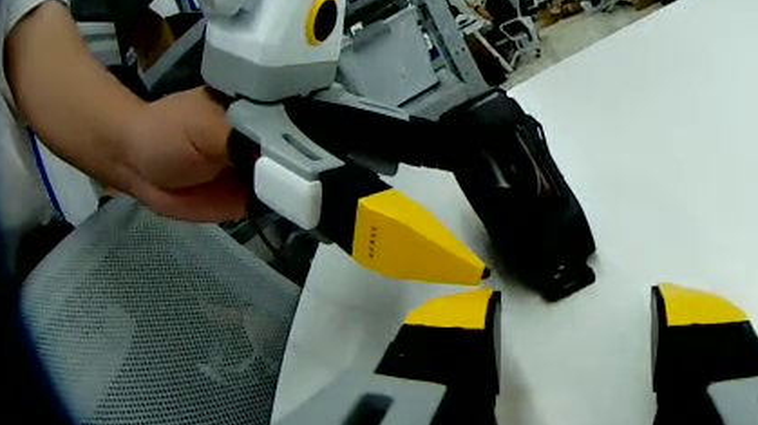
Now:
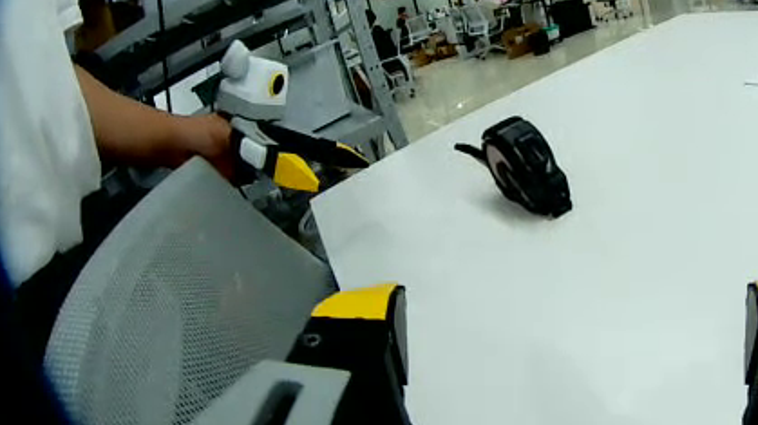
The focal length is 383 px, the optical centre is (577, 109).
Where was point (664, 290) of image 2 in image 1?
out of view
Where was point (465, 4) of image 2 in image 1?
out of view
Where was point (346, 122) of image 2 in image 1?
[433, 92]
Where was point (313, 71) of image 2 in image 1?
[390, 42]
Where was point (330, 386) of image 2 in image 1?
on the gripper
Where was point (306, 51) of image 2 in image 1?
[380, 24]
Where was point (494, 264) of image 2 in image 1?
hidden
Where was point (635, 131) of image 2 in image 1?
[753, 96]
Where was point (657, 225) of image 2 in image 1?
out of view
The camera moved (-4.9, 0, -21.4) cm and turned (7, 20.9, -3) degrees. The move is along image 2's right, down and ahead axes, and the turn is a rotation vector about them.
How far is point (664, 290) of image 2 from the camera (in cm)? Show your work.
Same point in image 1: out of view, so can't triangulate
Depth ≈ 23.8 cm
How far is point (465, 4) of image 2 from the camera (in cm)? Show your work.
Same point in image 1: out of view, so can't triangulate
Depth ≈ 535.1 cm
